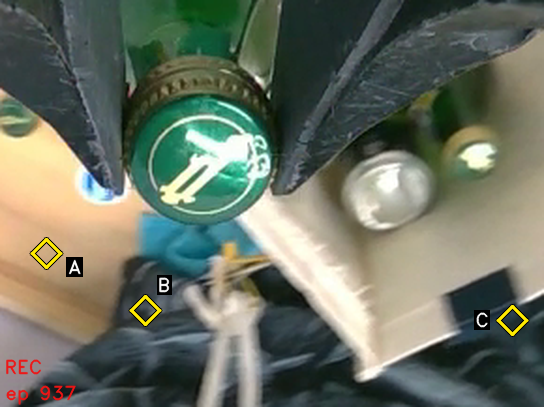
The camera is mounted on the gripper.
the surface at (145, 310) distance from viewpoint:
636 millimeters
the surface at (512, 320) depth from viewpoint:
594 millimeters
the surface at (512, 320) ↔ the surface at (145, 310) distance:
300 millimeters
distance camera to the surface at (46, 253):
704 millimeters
